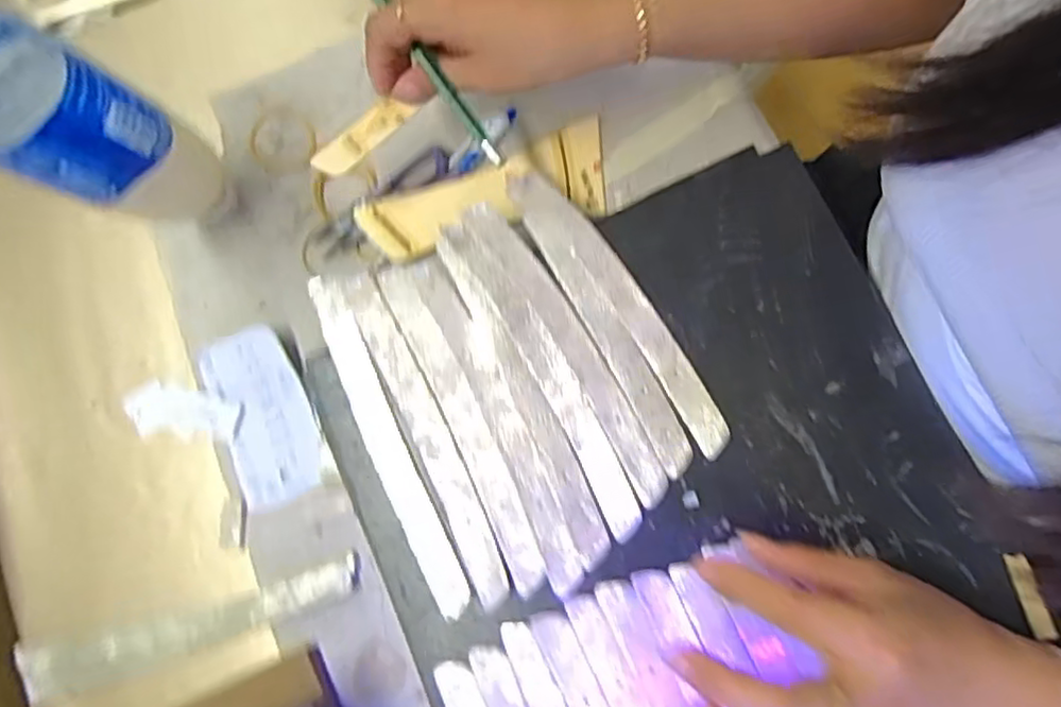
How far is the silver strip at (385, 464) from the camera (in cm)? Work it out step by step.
Opposite edges: (323, 278), (457, 618)
True span ≈ 19.8 cm
Span in the image = √((457 - 323)² + (618 - 278)²) = 365 px
Focal length ≈ 690 px
Distance from the camera = focal length · true span / span in the image = 690 · 19.8 / 365 = 37.4 cm
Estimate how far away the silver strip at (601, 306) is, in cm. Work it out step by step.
Opposite edges: (524, 175), (714, 458)
True span ≈ 18.9 cm
Span in the image = √((714 - 524)² + (458 - 175)²) = 341 px
Distance from the camera = focal length · true span / span in the image = 690 · 18.9 / 341 = 38.2 cm
